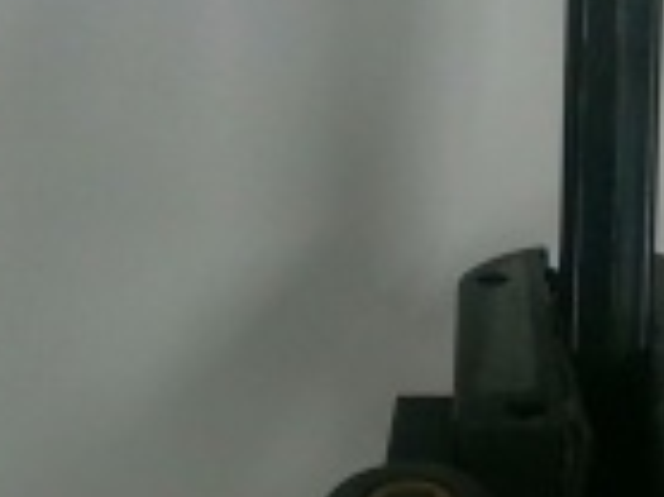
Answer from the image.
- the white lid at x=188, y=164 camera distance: 0.197 m
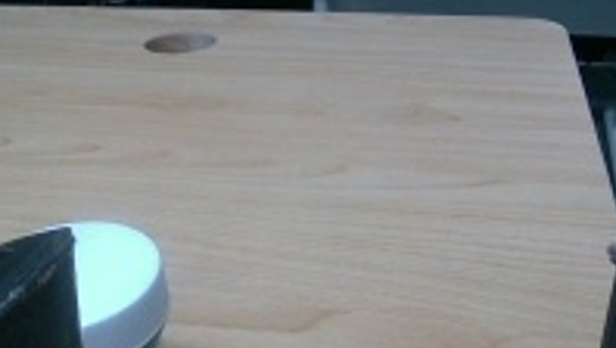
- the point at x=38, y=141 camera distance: 0.330 m
